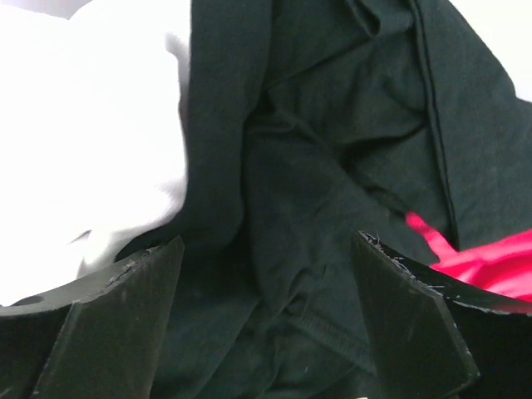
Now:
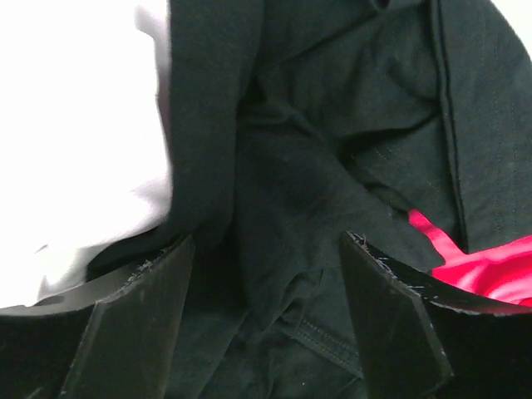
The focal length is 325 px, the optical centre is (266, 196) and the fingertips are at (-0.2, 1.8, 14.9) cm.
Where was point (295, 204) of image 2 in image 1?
[300, 204]
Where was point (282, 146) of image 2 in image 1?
[289, 152]
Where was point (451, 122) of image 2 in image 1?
[438, 131]
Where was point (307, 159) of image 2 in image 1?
[312, 163]
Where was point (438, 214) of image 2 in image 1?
[432, 216]
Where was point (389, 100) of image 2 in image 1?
[383, 111]
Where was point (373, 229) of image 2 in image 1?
[372, 228]
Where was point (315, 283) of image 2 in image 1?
[318, 278]
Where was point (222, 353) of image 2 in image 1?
[233, 339]
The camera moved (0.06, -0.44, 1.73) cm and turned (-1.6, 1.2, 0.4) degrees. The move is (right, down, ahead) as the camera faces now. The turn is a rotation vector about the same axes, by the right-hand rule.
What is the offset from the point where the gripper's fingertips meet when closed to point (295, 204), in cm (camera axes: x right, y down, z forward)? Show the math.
Same point in image 1: (300, 204)
Lens distortion: small
With the camera's turn undone = (300, 204) rotated by (1.6, -1.2, -0.4) degrees = (293, 195)
Shift in y = 195 - 204 = -9 px, too small to triangulate
Depth by eye: about 15.5 cm
Right of the camera = (x - centre x) * depth / focal length = (295 - 266) * 15.5 / 325 = 1.4 cm
Down from the camera = (y - centre y) * depth / focal length = (204 - 196) * 15.5 / 325 = 0.4 cm
Offset = (right, down, depth) - fingertips = (1.4, 0.4, 15.5) - (-0.2, 1.8, 14.9) = (1.6, -1.4, 0.6) cm
Would closing now pinch that exact spot? maybe
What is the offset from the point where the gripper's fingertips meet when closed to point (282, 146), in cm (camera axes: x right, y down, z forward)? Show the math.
Same point in image 1: (289, 152)
Lens distortion: small
With the camera's turn undone = (289, 152) rotated by (1.6, -1.2, -0.4) degrees = (282, 143)
Shift in y = 143 - 146 = -3 px, too small to triangulate
Depth by eye: about 15.0 cm
Right of the camera = (x - centre x) * depth / focal length = (282 - 266) * 15.0 / 325 = 0.7 cm
Down from the camera = (y - centre y) * depth / focal length = (146 - 196) * 15.0 / 325 = -2.3 cm
Offset = (right, down, depth) - fingertips = (0.7, -2.3, 15.0) - (-0.2, 1.8, 14.9) = (0.9, -4.1, 0.1) cm
Would closing now pinch that exact spot? no
